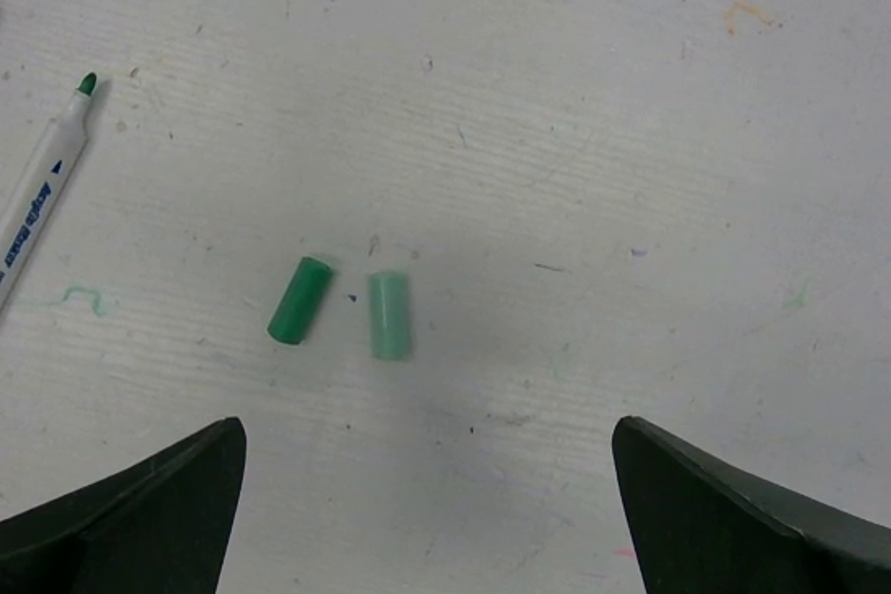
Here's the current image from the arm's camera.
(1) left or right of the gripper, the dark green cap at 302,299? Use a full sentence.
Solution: The side of the gripper that the dark green cap at 302,299 is on is the left.
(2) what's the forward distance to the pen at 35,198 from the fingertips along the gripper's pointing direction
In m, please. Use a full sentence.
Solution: The remaining forward travel before the fingers are even with the pen at 35,198 is 0.090 m.
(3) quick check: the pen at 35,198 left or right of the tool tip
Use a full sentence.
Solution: Compared with the jaws, the pen at 35,198 is off to the left.
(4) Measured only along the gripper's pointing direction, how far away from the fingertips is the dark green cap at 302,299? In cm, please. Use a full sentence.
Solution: Along the tool axis, the dark green cap at 302,299 sits beyond the tool tip by 6.9 cm.
